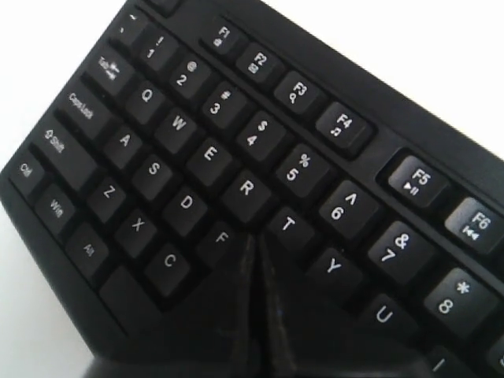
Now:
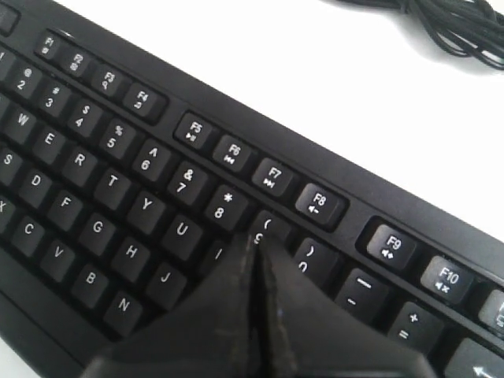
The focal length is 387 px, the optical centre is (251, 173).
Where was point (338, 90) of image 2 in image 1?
out of view
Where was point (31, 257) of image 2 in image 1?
[169, 296]
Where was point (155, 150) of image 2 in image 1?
[354, 196]
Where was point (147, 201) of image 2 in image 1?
[335, 263]
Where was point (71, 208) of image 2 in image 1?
[228, 247]
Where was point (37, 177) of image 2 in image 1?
[188, 198]
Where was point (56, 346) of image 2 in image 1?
out of view
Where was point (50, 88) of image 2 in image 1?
[218, 91]
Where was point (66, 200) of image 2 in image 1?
[223, 235]
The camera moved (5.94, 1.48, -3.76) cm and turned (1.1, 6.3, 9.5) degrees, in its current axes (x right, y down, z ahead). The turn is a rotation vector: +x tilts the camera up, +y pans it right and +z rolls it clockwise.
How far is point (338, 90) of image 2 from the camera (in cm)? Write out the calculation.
Same point in image 1: out of view, so can't triangulate
Depth ~ 17.0 cm
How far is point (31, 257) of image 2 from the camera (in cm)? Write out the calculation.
Same point in image 1: (169, 296)
Lens distortion: small
Corrected for the turn = (169, 296) rotated by (-1.1, -6.3, -9.5) degrees = (146, 324)
Parallax in x = 146 - 31 = 115 px
Pixels from centre = 146 - 251 = -105 px
Depth = (focal length * move right - pixels from centre * move ahead) / parallax = (387 * 5.94 - (-105) * (-3.76)) / 115 = (2298.78 - 394.8) / 115 = 1903.98 / 115 = 16.6 cm
